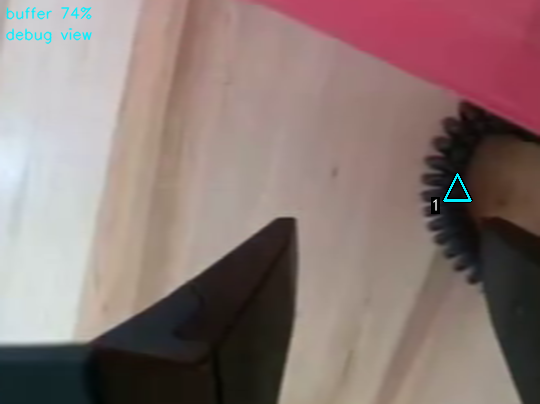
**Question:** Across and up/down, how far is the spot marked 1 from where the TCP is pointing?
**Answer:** Right: 0.014 m and up: 0.010 m.

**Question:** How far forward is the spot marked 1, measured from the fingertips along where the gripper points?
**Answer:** 0.008 m.

